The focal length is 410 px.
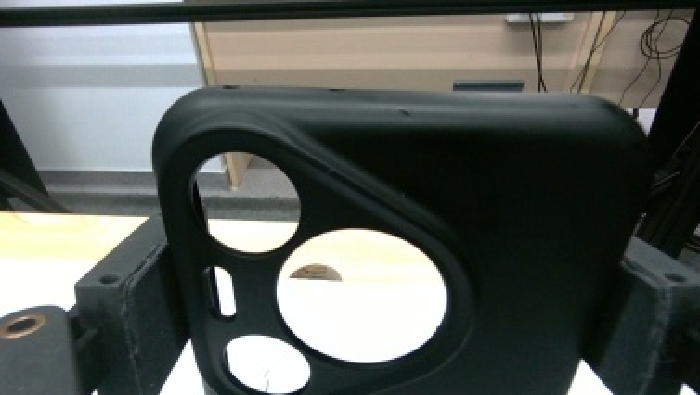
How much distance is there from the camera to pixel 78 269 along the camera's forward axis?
0.34 metres

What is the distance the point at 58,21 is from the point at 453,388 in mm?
1198

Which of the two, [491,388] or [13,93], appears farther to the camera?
[13,93]

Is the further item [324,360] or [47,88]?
[47,88]

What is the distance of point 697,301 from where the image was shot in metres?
0.07

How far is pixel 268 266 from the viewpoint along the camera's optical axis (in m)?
0.08

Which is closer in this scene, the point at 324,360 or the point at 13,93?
the point at 324,360

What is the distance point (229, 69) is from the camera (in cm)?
130.8

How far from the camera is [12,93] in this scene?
4.482 ft

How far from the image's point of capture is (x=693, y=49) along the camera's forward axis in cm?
91.6

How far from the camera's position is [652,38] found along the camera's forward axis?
3.808 feet

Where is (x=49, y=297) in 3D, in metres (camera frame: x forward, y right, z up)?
(0.317, -0.246, -0.082)

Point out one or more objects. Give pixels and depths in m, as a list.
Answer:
- black phone case [498,253]: 0.073 m

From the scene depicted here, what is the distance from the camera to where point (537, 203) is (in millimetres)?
69

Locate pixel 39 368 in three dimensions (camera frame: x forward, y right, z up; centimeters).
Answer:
(5.4, -4.3, -2.4)

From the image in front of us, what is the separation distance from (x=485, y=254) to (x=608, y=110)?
0.100ft

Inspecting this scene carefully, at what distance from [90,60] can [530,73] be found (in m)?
1.41

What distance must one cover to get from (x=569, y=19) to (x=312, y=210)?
1.33 metres
